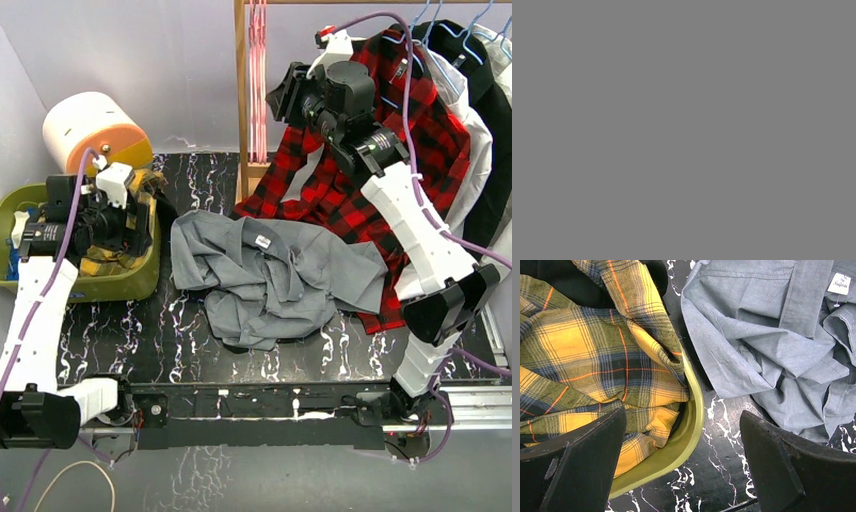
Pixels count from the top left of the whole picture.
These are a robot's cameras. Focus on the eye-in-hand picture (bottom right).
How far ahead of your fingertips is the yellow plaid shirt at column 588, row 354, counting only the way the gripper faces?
Looking down the gripper's axis, the fingertips are behind the yellow plaid shirt at column 588, row 354 by 12.7 cm.
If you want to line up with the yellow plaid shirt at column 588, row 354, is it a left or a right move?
To bring the tool in line with the yellow plaid shirt at column 588, row 354, nudge it left.
